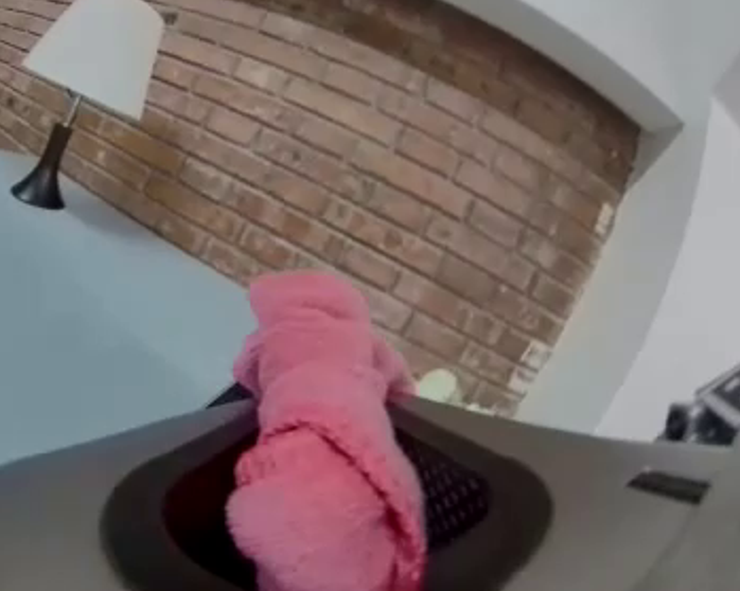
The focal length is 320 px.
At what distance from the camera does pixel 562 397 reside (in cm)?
55.4

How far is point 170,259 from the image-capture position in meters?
0.476

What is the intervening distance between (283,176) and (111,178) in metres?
0.390

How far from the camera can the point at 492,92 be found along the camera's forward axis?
532 millimetres

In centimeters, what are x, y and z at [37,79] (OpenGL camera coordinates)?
(-83.5, 53.8, -41.5)

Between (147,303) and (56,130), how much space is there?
1.121ft

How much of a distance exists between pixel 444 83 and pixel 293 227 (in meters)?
0.393

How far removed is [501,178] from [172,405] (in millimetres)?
609

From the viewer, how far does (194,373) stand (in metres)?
0.279

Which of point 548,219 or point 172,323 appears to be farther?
point 548,219

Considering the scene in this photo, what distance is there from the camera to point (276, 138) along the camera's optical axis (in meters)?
0.521

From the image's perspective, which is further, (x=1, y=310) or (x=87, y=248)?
(x=87, y=248)

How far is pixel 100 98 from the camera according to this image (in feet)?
0.902

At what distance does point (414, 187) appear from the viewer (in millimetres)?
558

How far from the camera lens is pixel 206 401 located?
0.258 metres

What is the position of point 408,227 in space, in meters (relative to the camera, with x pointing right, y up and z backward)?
(0.070, 0.120, -0.571)

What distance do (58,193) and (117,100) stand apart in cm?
19.8

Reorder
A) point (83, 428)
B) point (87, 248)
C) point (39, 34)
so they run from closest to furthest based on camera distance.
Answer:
point (83, 428) → point (87, 248) → point (39, 34)

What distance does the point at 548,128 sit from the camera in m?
0.552

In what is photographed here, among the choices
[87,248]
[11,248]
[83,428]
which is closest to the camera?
[83,428]

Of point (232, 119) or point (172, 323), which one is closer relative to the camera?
point (172, 323)

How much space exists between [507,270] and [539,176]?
0.613 feet

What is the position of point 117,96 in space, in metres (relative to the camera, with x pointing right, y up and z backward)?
(-0.343, 0.274, -0.299)
